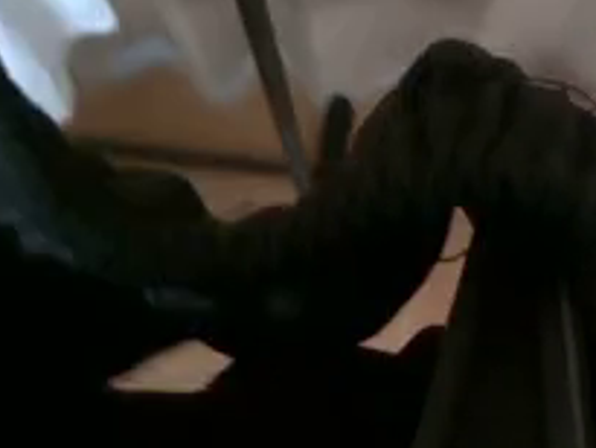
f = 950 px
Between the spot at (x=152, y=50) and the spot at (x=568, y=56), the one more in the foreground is the spot at (x=568, y=56).
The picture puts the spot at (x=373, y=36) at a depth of 4.1ft.
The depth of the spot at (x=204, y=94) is 4.7ft.
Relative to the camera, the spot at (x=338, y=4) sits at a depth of 3.7ft.
